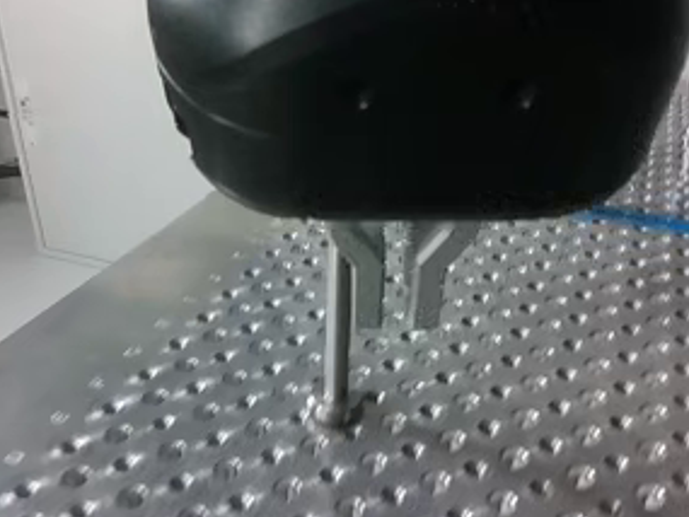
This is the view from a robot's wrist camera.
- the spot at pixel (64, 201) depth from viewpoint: 164cm
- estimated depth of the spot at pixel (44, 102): 153cm
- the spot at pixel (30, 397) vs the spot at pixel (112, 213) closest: the spot at pixel (30, 397)
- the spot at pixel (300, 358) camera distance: 28cm
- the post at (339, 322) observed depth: 23cm
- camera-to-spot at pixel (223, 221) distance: 38cm
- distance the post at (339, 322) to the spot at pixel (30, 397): 11cm
